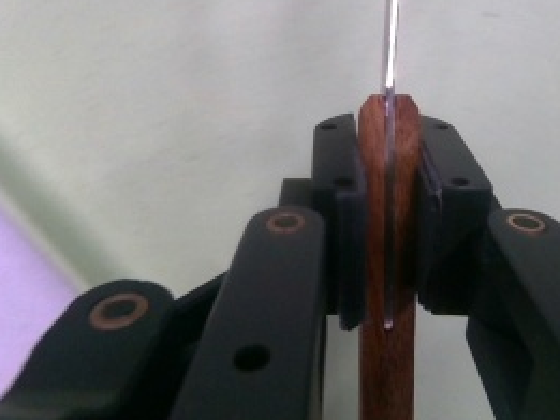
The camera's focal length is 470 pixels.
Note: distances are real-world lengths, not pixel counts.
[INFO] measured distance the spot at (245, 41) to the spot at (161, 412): 0.10 metres
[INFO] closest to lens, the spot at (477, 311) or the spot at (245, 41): the spot at (477, 311)
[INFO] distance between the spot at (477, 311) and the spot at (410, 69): 0.08 metres
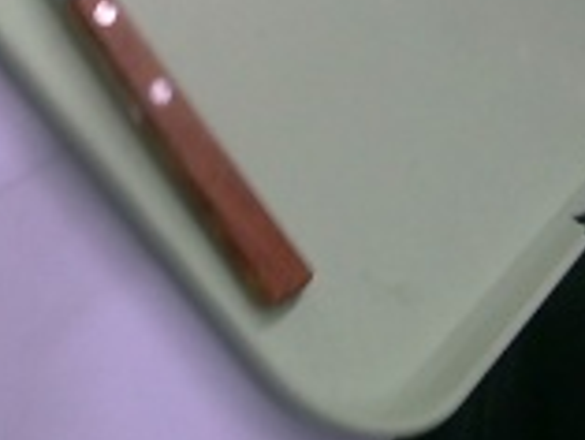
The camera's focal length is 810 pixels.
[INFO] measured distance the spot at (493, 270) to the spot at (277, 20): 0.10 metres
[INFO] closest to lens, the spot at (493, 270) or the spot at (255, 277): the spot at (255, 277)
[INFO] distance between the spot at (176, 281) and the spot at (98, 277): 0.02 metres
